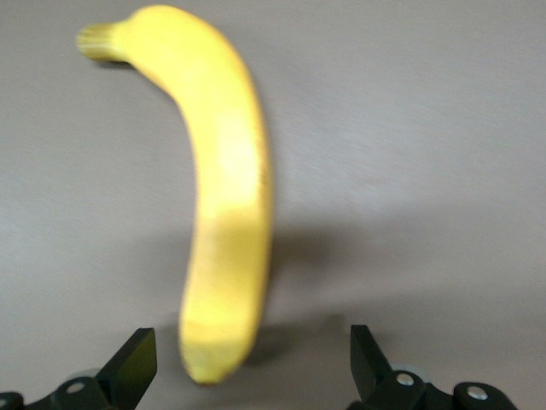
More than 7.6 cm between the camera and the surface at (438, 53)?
yep

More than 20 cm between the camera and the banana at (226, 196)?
nope

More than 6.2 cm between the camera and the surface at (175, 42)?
yep

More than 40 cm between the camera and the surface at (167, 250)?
nope

